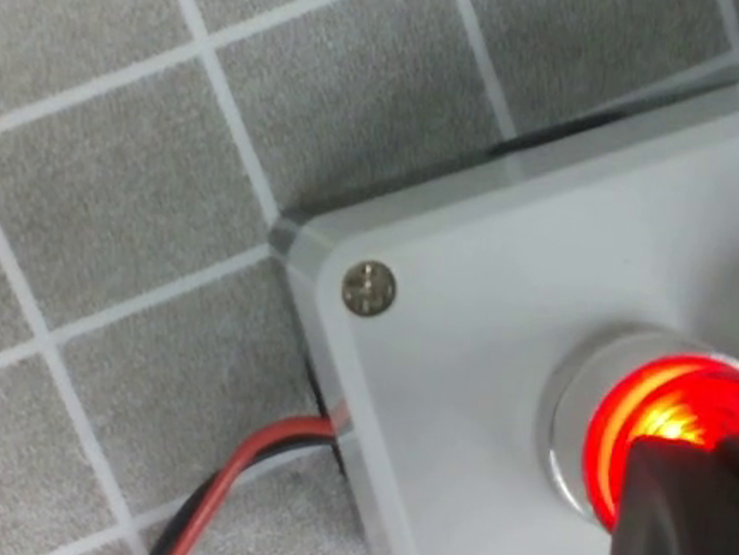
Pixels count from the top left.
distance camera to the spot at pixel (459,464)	0.136 m
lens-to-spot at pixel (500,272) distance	0.133 m
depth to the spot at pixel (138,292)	0.190 m
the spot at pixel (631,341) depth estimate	0.133 m
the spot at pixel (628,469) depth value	0.115 m
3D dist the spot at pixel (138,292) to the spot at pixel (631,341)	0.094 m
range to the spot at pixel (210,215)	0.191 m
